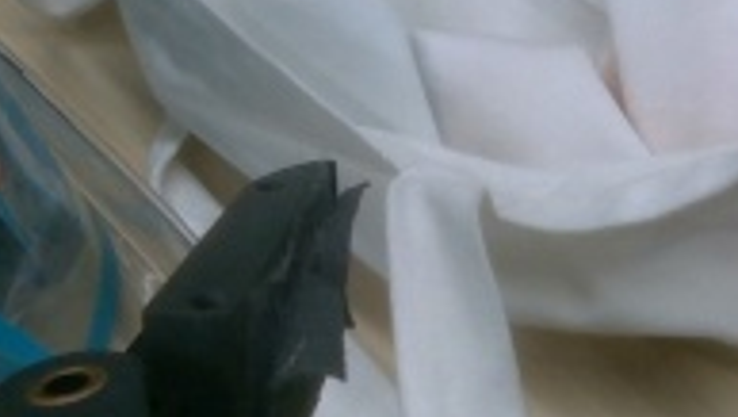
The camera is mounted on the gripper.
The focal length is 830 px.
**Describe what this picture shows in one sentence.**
A black gripper finger with ragged dark tape on it is next to a white cloth item with a strap-like strip hanging down, on a light brown surface, with something clear and blue-edged at the left.

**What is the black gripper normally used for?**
It is used to grasp and hold objects.

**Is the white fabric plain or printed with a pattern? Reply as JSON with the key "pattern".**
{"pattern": "plain"}

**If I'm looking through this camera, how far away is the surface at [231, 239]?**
approx. 0.084 meters

